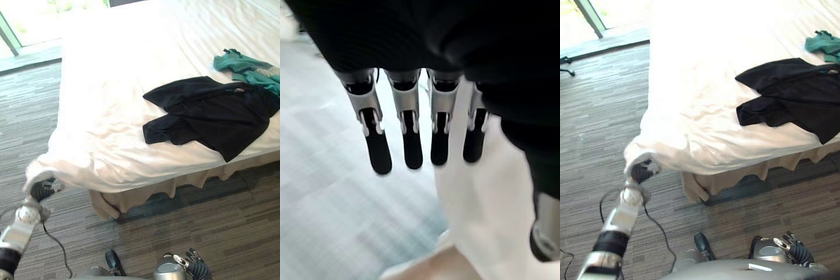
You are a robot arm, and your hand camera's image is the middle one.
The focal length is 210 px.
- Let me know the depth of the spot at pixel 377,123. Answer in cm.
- approx. 13.4 cm
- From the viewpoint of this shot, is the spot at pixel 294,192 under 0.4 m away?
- no
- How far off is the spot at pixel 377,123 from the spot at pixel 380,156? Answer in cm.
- approx. 2.6 cm
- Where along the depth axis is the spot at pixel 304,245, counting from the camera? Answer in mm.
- approx. 685 mm
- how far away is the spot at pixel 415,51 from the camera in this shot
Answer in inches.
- approx. 3.2 in
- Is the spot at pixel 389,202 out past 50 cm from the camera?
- yes
